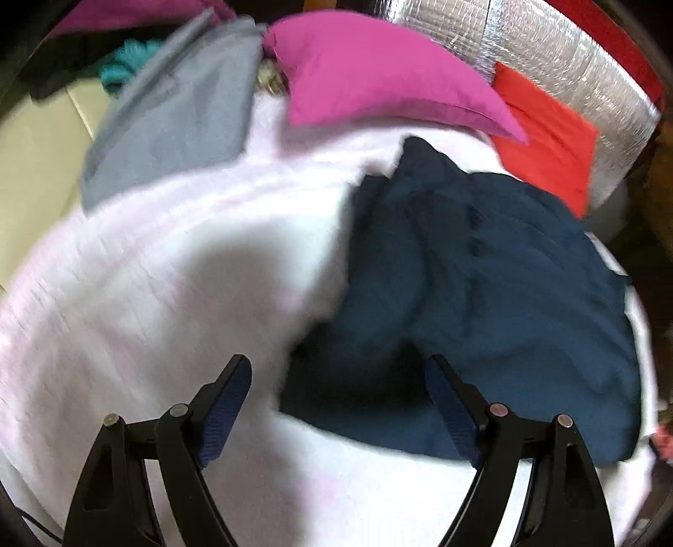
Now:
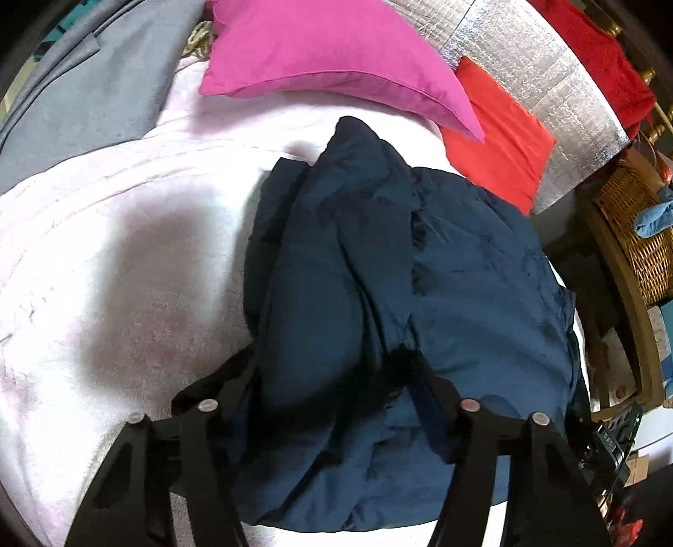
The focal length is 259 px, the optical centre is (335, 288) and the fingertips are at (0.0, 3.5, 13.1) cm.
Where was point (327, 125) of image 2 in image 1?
[394, 144]
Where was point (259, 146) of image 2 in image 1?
[340, 164]
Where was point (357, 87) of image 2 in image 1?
[412, 111]
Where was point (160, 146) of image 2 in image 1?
[255, 166]
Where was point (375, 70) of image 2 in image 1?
[423, 94]
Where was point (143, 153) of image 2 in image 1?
[241, 172]
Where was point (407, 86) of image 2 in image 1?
[451, 103]
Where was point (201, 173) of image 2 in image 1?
[300, 186]
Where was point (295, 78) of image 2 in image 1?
[362, 108]
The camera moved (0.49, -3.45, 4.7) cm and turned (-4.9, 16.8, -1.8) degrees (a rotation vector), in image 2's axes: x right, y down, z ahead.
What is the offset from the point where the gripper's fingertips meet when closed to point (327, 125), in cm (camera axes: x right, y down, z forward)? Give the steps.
Match in image 1: (394, 144)
Lens distortion: too large to triangulate
Depth ≈ 26.5 cm
Right of the camera ≈ -0.9 cm
Down from the camera ≈ -19.6 cm
Offset = (right, down, depth) - fingertips = (-0.9, -19.6, 26.5) - (0.0, 3.5, 13.1) = (-0.9, -23.1, 13.4) cm
Between the fingers? no
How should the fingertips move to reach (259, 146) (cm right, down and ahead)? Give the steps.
Match in image 1: (340, 164)
Lens distortion: too large to triangulate
Depth ≈ 23.0 cm
Right of the camera ≈ -7.8 cm
Down from the camera ≈ -14.7 cm
Offset = (right, down, depth) - fingertips = (-7.8, -14.7, 23.0) - (0.0, 3.5, 13.1) = (-7.8, -18.2, 9.9) cm
Between the fingers? no
